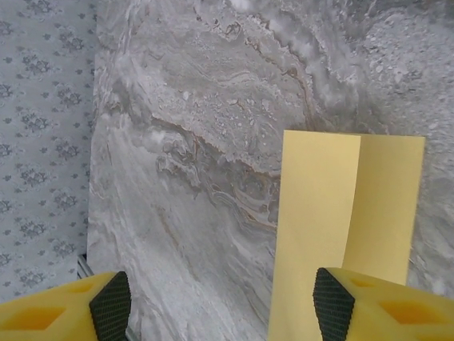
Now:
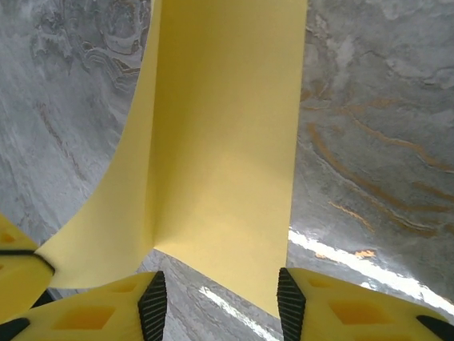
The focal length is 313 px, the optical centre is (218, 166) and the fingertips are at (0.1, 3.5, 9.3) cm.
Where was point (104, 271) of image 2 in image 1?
out of view
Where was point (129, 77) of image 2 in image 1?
[254, 226]
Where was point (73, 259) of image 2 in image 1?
out of view
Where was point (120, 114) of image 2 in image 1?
[242, 248]
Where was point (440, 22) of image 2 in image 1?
out of view
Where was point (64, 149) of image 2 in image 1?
[180, 250]
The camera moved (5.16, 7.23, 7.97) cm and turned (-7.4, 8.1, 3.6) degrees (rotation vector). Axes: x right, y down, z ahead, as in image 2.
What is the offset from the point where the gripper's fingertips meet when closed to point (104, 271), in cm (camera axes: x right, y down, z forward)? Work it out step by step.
In image 1: out of view, so can't triangulate
Estimated depth ≈ 14.4 cm
Right of the camera = (x - centre x) × depth / focal length = (104 - 218) × 14.4 / 313 = -5.2 cm
Down from the camera = (y - centre y) × depth / focal length = (271 - 166) × 14.4 / 313 = 4.8 cm
Offset = (right, down, depth) - fingertips = (-5.2, 4.8, 14.4) - (0.1, 3.5, 9.3) = (-5.3, 1.3, 5.1) cm
Between the fingers? no
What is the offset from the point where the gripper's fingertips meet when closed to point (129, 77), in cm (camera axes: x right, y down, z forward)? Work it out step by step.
In image 1: (254, 226)
Lens distortion: small
With the camera's turn undone = (254, 226) rotated by (7.4, -8.1, -3.6) degrees = (212, 184)
Shift in y = 184 - 77 = 107 px
Pixels from centre = 184 - 166 = 18 px
Depth = (focal length × move down - pixels from centre × move ahead) / shift = (313 × 7.23 - 18 × 7.97) / 107 = (2262.99 - 143.46) / 107 = 2119.53 / 107 = 19.8 cm
Right of the camera = (x - centre x) × depth / focal length = (129 - 218) × 19.8 / 313 = -5.6 cm
Down from the camera = (y - centre y) × depth / focal length = (77 - 166) × 19.8 / 313 = -5.6 cm
Offset = (right, down, depth) - fingertips = (-5.6, -5.6, 19.8) - (0.1, 3.5, 9.3) = (-5.7, -9.1, 10.5) cm
Between the fingers? no
